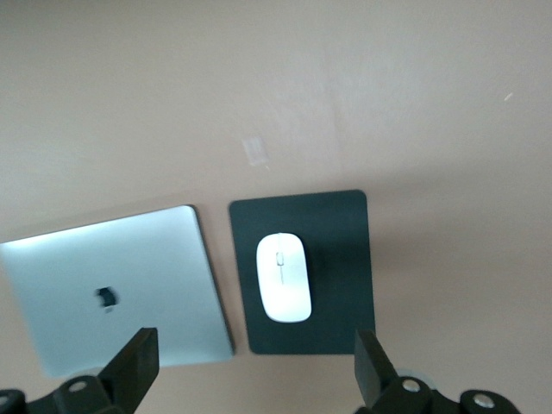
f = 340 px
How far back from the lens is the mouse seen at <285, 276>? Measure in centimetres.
39.8 centimetres

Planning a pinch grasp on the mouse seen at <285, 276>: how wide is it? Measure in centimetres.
6.0 centimetres

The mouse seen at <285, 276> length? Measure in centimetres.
11.4 centimetres

